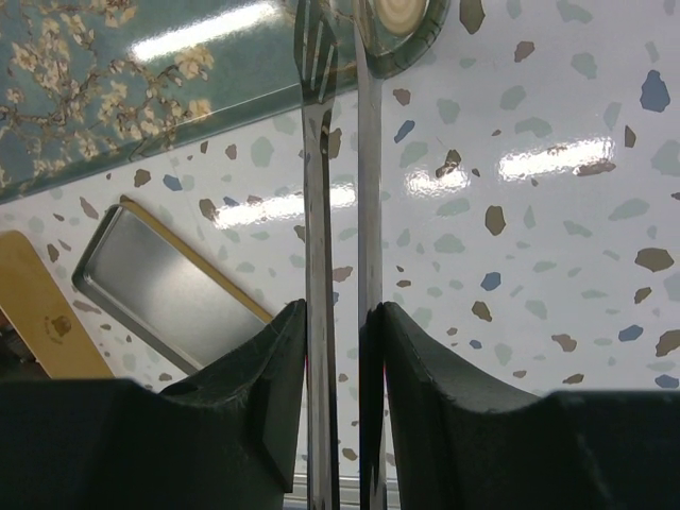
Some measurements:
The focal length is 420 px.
### Which is at less depth: the spot at pixel 413,289 or the spot at pixel 645,89?
The spot at pixel 645,89 is the nearer one.

### Which of these is closer to the viewer: the spot at pixel 239,91 or the spot at pixel 292,410?
That's the spot at pixel 292,410.

### Tell me if the spot at pixel 435,307 is beyond 0.49 m from the camera.
no

### Distance between the spot at pixel 239,91 and the spot at pixel 413,289 please
It's about 0.176 m.

### the depth at the spot at pixel 257,217?
0.305 m, roughly.

### I'd like the distance from the camera to the spot at pixel 34,63.
About 0.278 m.

